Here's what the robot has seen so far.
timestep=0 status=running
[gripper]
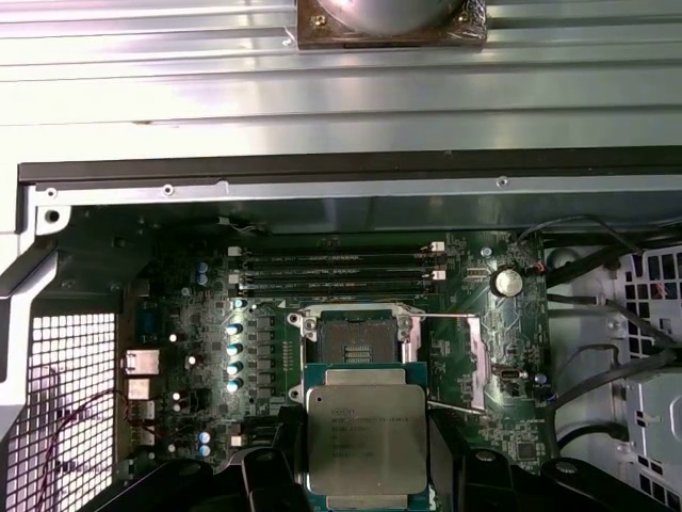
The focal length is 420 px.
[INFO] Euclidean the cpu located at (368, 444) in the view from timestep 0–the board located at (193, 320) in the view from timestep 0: 0.210 m
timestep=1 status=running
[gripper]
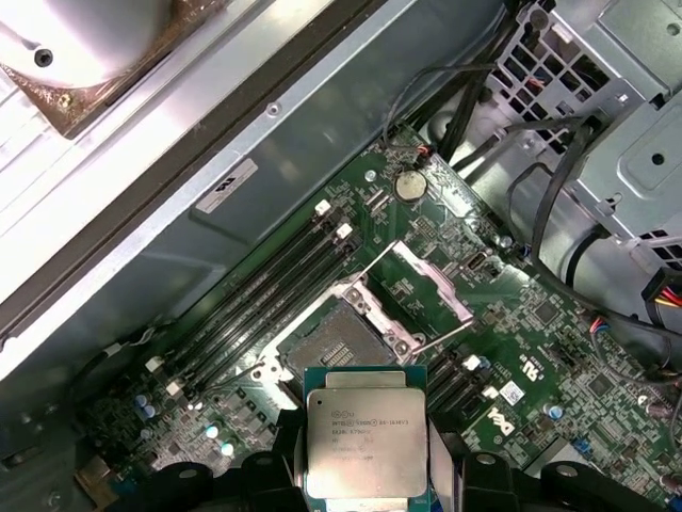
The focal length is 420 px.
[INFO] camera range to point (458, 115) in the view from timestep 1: 0.296 m
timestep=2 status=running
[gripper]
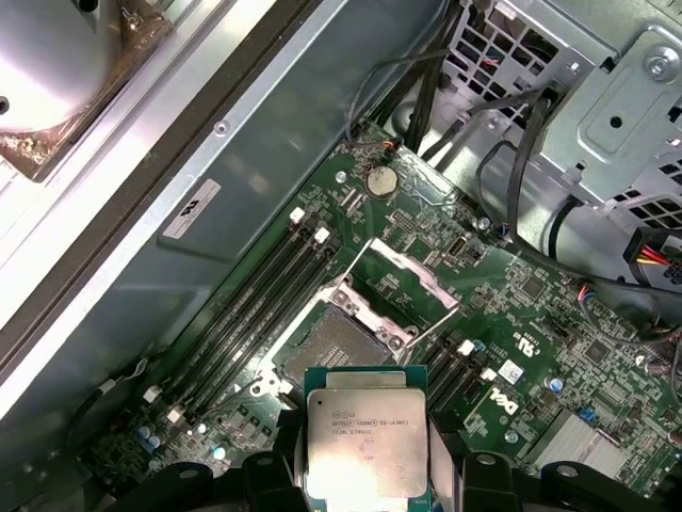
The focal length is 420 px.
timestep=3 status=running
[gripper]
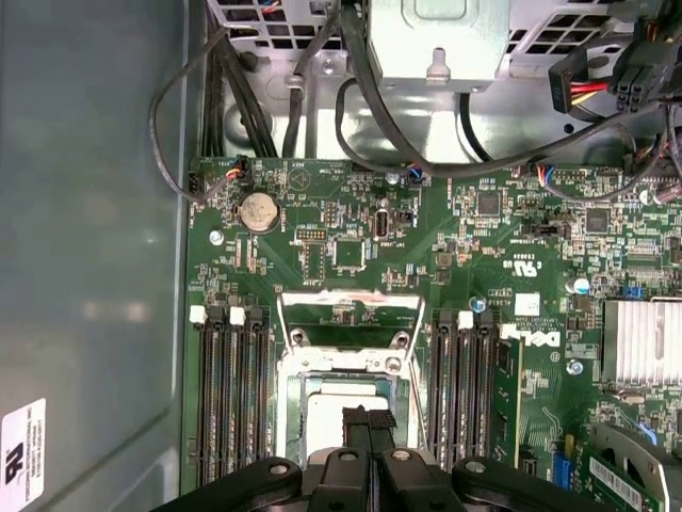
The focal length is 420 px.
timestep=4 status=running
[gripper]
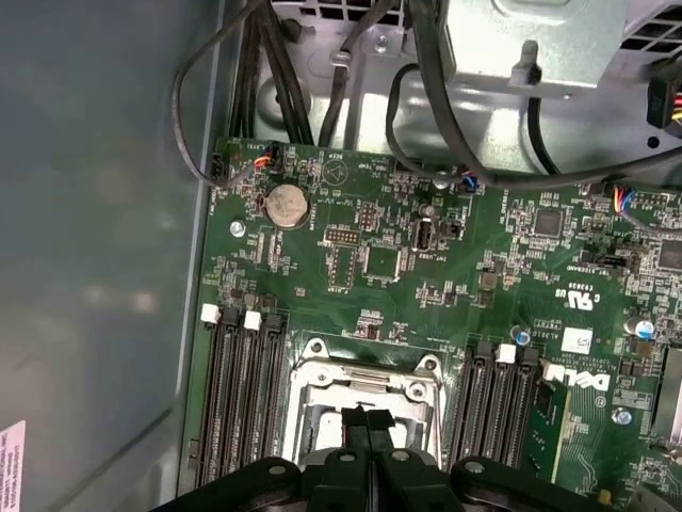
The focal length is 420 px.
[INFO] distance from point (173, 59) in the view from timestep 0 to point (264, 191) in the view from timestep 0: 0.262 m
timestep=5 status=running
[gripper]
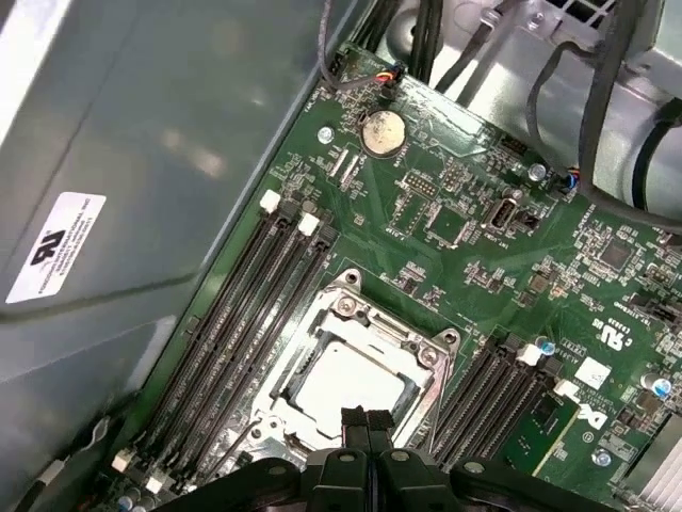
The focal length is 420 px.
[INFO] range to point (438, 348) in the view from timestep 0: 0.313 m
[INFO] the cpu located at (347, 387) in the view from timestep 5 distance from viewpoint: 0.202 m
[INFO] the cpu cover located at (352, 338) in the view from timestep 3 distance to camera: 0.228 m
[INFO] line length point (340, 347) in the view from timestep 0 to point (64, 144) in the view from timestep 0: 0.288 m
